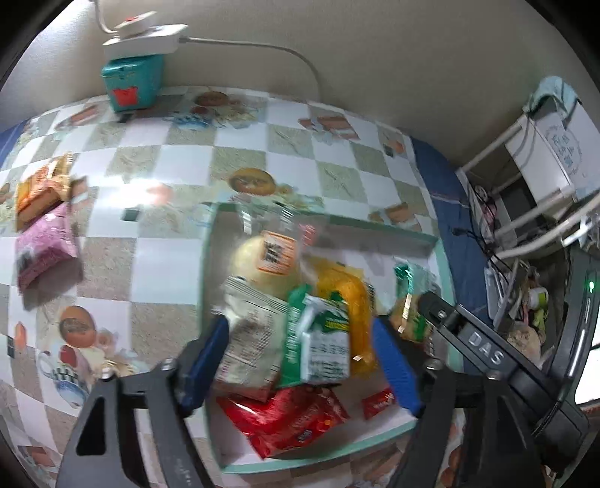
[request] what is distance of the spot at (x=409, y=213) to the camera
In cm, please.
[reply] Roughly 31.6 cm from the viewpoint.
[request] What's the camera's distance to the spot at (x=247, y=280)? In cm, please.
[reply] I'd say 16.5 cm.
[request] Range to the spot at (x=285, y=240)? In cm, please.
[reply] It's about 17.3 cm away.
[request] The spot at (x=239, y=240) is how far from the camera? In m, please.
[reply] Its depth is about 0.212 m.
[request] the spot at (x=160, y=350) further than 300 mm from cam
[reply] No.
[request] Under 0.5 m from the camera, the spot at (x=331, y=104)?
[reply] Yes.
